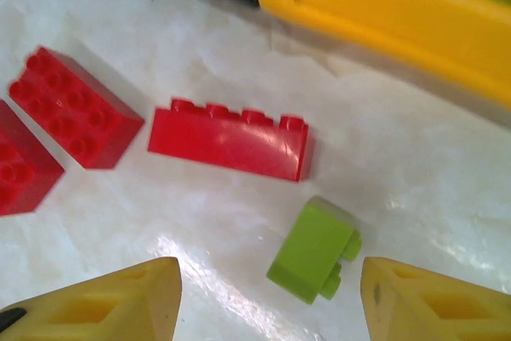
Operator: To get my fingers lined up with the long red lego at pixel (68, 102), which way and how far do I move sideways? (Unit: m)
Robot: left: 0.096
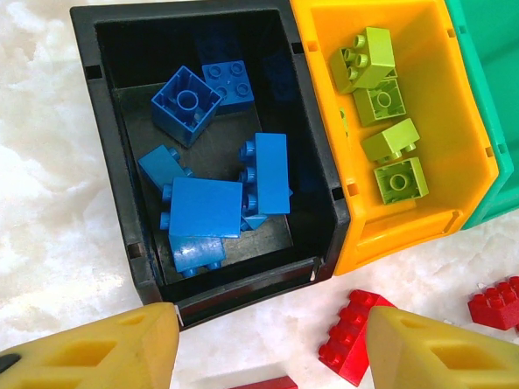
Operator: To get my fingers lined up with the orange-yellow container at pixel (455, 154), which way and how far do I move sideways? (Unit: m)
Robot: right: 0.136
